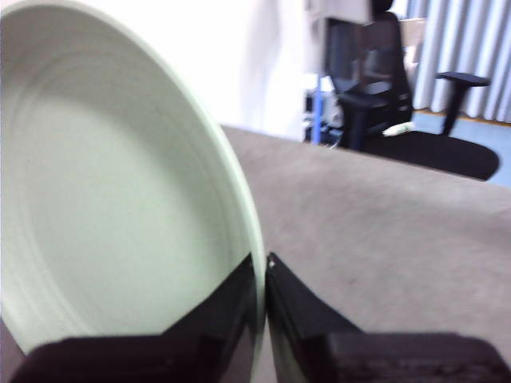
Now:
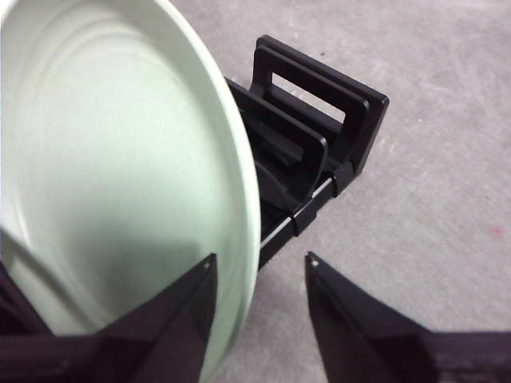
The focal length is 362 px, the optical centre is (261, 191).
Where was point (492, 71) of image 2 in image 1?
[321, 217]
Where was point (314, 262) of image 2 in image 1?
on the gripper
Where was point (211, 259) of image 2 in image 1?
on the gripper
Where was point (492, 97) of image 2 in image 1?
[321, 236]
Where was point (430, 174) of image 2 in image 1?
hidden
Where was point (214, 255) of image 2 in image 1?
on the gripper
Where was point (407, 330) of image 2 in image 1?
on the gripper
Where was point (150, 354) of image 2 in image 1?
on the gripper
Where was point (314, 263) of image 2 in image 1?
on the gripper
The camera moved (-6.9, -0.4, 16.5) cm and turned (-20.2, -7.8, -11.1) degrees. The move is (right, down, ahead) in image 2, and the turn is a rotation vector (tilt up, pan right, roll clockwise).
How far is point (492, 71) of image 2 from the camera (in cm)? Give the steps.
Match in image 1: (321, 217)
Lens distortion: small
Corrected for the turn = (321, 217) rotated by (20.2, 7.8, 11.1) degrees = (382, 103)
Shift in x = 382 - 492 = -110 px
Pixels from centre = 382 - 261 = 121 px
Depth = (focal length * move right - pixels from centre * move ahead) / shift = (362 * (-6.9) - 121 * 16.5) / (-110) = (-2497.8 - 1996.5) / (-110) = -4494.3 / (-110) = 40.9 cm
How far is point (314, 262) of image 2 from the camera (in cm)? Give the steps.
Match in image 1: it moves with the camera, so can't triangulate
Depth ~ 12.1 cm
